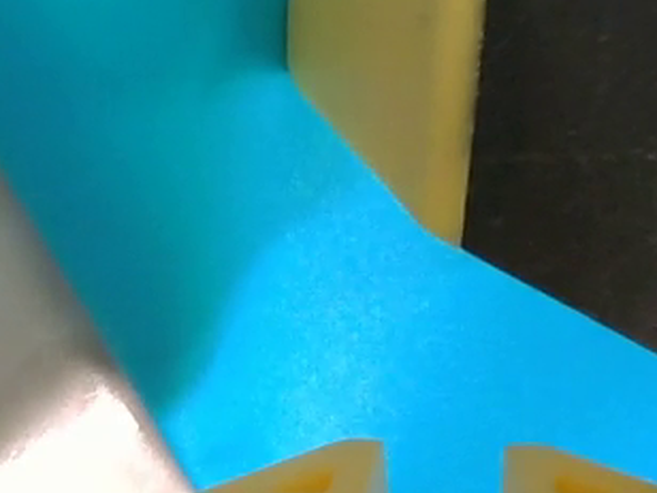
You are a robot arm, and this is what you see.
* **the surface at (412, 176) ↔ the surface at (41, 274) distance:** 1.8 in
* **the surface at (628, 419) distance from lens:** 7.3 in
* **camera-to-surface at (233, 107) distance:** 4.4 in
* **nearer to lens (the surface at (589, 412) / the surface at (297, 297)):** The surface at (297, 297)
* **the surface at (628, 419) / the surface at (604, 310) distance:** 4.8 in
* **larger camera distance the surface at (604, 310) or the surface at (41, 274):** The surface at (41, 274)
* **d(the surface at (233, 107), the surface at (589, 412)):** 4.3 in
